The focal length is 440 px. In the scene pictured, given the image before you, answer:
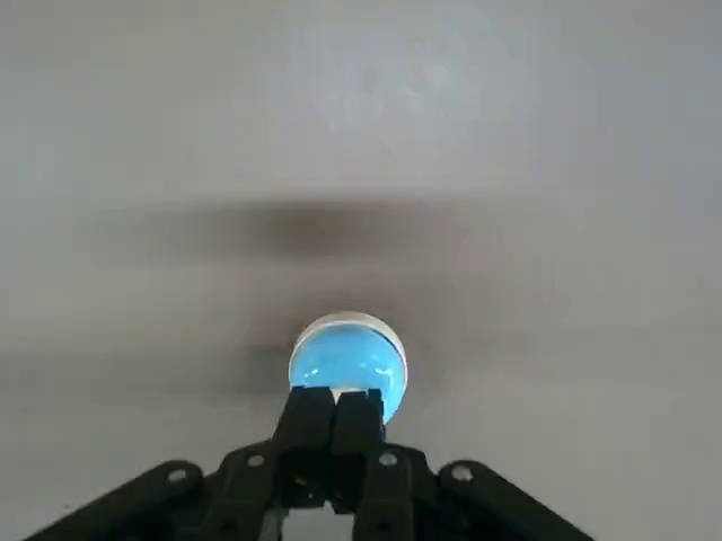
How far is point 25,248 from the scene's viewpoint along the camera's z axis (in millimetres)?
220

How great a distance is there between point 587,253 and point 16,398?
0.319 m

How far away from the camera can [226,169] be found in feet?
0.692

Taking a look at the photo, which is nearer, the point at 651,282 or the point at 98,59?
the point at 98,59

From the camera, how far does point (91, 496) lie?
258 mm

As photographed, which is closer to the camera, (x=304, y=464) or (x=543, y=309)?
(x=304, y=464)

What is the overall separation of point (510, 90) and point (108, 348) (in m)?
0.244

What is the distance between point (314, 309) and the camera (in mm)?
230

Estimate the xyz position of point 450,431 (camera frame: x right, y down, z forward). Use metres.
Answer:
(0.049, 0.089, 0.249)

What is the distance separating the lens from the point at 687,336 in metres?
0.236

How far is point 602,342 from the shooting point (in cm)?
23.6

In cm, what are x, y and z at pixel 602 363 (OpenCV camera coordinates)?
(13.2, 4.9, 23.9)

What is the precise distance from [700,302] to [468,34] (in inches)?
7.26

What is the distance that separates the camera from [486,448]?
253 mm

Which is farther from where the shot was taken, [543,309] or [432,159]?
[543,309]

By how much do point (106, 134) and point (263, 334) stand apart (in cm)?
12.3

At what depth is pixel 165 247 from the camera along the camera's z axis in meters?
0.220

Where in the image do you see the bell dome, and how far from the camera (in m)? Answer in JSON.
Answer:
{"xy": [348, 361], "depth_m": 0.206}
